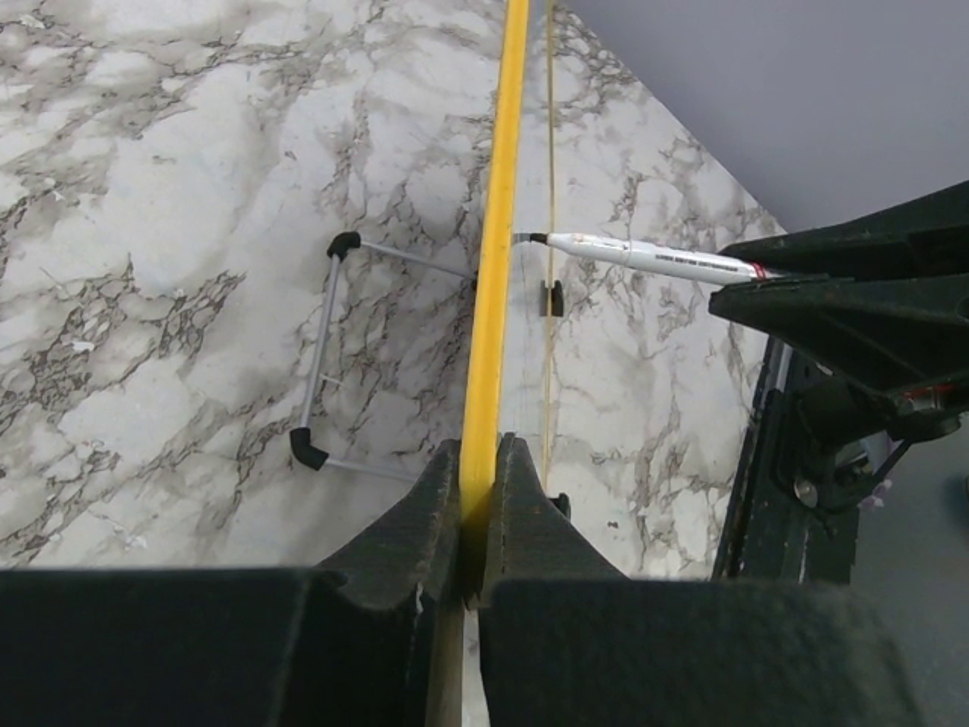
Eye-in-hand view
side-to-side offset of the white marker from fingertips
Right by 7.0 centimeters
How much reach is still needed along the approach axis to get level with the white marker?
9.3 centimeters
